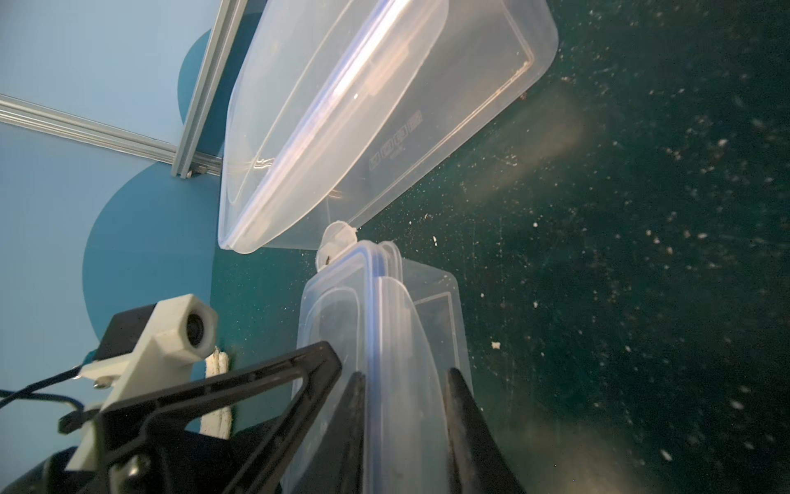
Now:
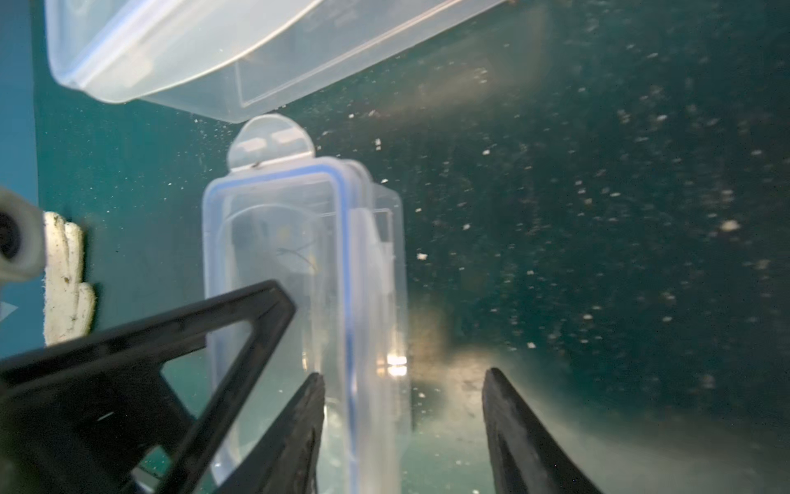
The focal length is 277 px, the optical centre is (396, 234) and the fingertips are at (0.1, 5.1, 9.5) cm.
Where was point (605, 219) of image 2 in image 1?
[701, 267]
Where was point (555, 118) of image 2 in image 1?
[596, 176]
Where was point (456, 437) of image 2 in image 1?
out of view
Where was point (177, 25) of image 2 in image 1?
[280, 192]
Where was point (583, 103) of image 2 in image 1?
[621, 154]
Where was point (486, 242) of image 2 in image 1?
[561, 319]
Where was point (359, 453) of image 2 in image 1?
out of view
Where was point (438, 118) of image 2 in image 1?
[482, 205]
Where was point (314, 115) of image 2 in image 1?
[382, 229]
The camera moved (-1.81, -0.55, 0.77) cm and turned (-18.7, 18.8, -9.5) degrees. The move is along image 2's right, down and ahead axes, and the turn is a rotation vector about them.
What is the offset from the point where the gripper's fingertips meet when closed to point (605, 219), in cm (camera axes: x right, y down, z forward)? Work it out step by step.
Same point in image 1: (701, 267)
Lens distortion: small
Corrected for the turn = (701, 267) rotated by (18.7, -18.8, 9.5) degrees = (548, 210)
Shift in x = 548 - 605 = -57 px
Pixels from centre = 548 - 396 = 152 px
Depth = (focal length · move right - pixels from centre · move ahead) / shift = (277 · (-1.81) - 152 · 0.77) / (-57) = (-501.37 - 117.04) / (-57) = -618.41 / (-57) = 10.8 cm
Right of the camera = (x - centre x) · depth / focal length = (605 - 396) · 10.8 / 277 = 8.1 cm
Down from the camera = (y - centre y) · depth / focal length = (219 - 234) · 10.8 / 277 = -0.6 cm
Offset = (right, down, depth) - fingertips = (8.1, -0.6, 10.8) - (0.1, 5.1, 9.5) = (8.0, -5.7, 1.3) cm
Between the fingers? no
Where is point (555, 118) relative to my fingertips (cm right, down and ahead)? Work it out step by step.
Same point in image 1: (596, 176)
Lens distortion: small
Corrected for the turn = (596, 176) rotated by (18.7, -18.8, 9.5) degrees = (506, 117)
Shift in x = 506 - 555 = -49 px
Pixels from centre = 506 - 396 = 110 px
Depth = (focal length · move right - pixels from centre · move ahead) / shift = (277 · (-1.81) - 110 · 0.77) / (-49) = (-501.37 - 84.7) / (-49) = -586.07 / (-49) = 12.0 cm
Right of the camera ≈ 6.9 cm
Down from the camera ≈ -4.7 cm
Offset = (right, down, depth) - fingertips = (6.9, -4.7, 12.0) - (0.1, 5.1, 9.5) = (6.8, -9.8, 2.5) cm
Between the fingers? no
